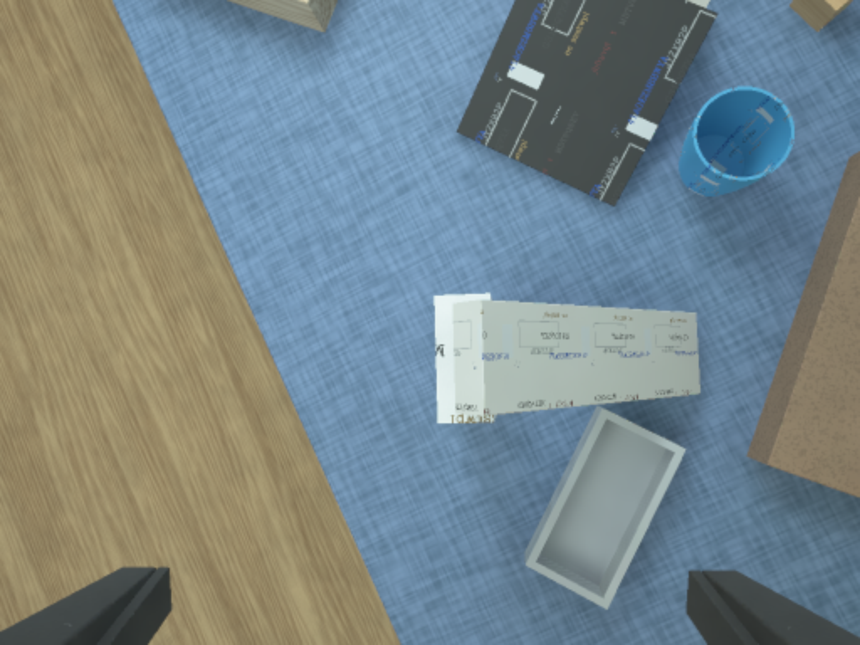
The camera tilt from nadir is 9°.
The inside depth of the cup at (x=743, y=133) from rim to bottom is 0.068 metres.
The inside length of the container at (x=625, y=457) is 0.120 metres.
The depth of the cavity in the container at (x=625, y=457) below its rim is 0.027 metres.
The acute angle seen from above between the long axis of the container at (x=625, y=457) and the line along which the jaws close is 64°.
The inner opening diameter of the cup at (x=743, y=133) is 0.061 metres.
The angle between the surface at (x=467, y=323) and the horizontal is 43°.
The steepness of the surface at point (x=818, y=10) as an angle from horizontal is 90°.
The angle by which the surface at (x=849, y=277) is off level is 0°.
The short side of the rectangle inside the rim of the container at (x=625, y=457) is 0.054 metres.
